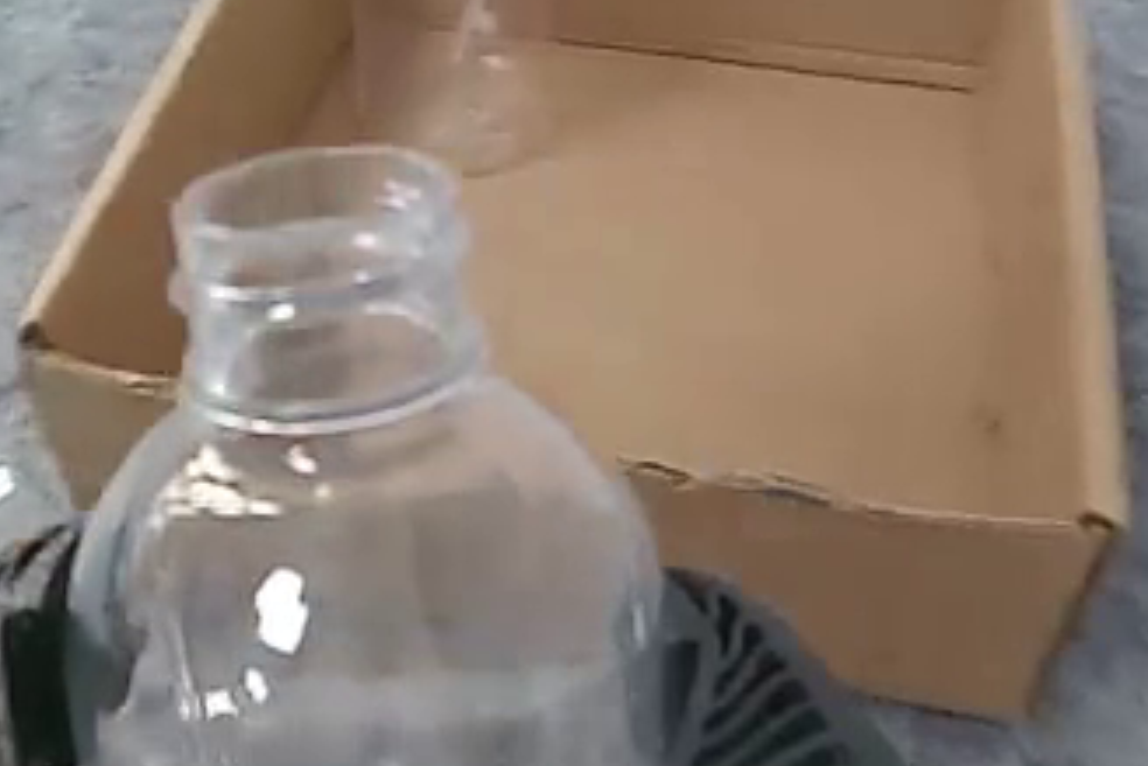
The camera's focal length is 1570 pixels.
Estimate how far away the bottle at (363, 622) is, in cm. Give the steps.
Physical size ≈ 4.2 cm
Edge pixels: (71, 622), (656, 622)
Size in pixels = 656 − 71 = 585 px
Depth = focal length × physical size ÷ size in pixels = 1570 × 4.2 ÷ 585 = 11.3 cm
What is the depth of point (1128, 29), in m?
0.366
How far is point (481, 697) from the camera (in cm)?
10.8
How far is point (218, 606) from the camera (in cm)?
11.0
